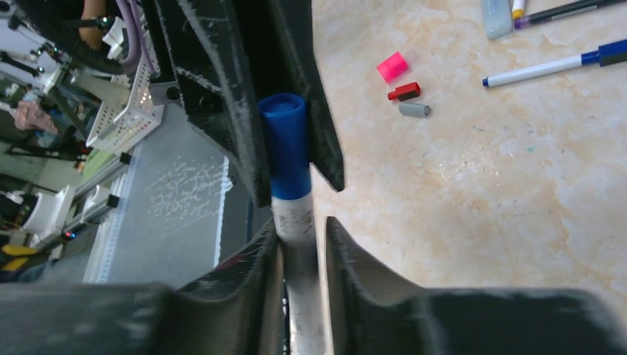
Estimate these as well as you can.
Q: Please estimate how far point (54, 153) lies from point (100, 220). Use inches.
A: It comes to 103.9 inches.
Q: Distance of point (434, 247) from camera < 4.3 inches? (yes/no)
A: no
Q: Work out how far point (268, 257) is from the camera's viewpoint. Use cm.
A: It's about 9.8 centimeters away.
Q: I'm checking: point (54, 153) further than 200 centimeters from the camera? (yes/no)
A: yes
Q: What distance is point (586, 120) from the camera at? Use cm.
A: Estimated at 23.9 centimeters.
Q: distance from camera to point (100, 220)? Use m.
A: Point (100, 220) sits about 0.768 meters away.
